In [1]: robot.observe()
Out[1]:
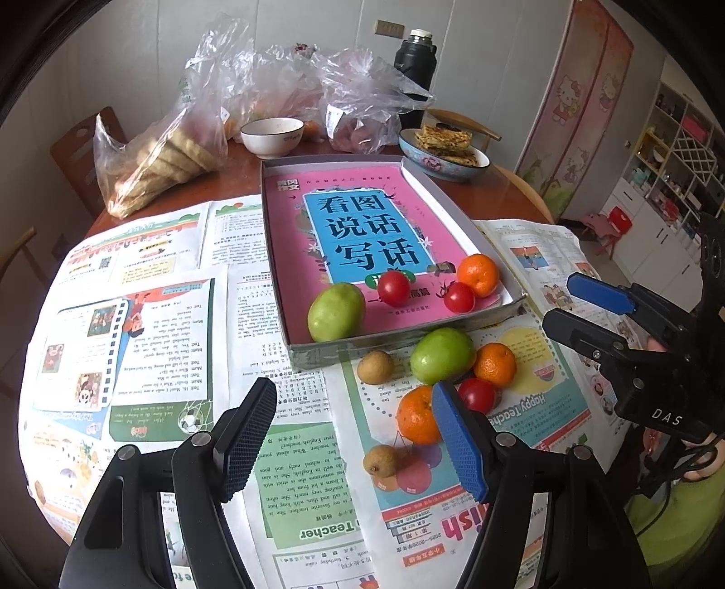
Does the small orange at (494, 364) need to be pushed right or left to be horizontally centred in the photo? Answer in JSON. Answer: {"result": "left"}
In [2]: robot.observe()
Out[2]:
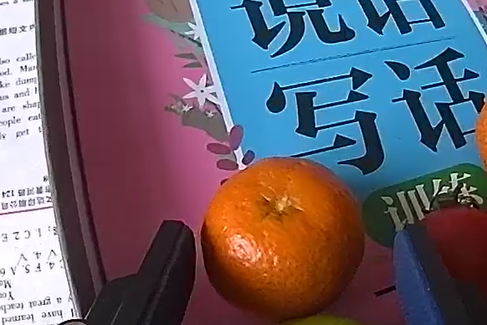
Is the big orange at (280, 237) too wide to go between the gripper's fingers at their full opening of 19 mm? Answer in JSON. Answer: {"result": true}
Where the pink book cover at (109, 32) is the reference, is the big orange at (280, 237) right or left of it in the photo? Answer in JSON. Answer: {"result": "right"}
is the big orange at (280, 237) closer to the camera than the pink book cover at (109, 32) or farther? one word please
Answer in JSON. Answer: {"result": "closer"}
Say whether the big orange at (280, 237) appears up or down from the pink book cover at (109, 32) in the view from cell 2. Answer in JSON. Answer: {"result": "down"}
